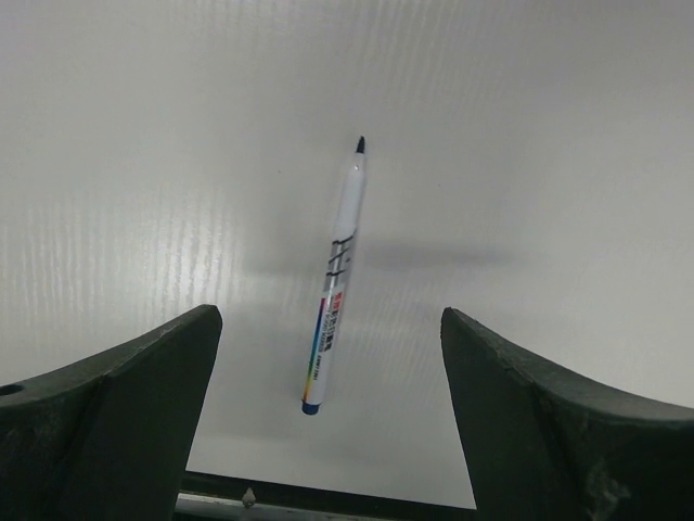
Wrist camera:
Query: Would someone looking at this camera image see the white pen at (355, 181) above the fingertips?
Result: yes
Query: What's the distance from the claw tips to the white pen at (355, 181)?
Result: approximately 6.2 centimetres
